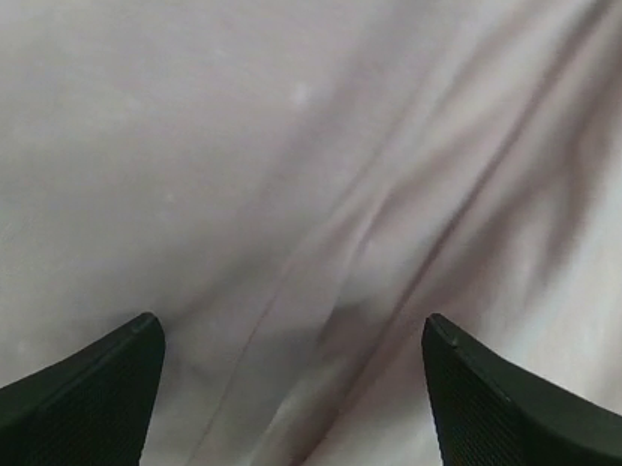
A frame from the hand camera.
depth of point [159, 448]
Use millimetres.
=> It's about 164 mm away.
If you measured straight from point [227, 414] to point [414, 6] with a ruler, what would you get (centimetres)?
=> I get 12 cm.
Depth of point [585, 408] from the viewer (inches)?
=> About 3 in from the camera.
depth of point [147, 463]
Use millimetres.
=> It's 164 mm away.
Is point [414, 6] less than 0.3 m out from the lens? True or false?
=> True
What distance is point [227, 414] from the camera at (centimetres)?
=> The depth is 17 cm.
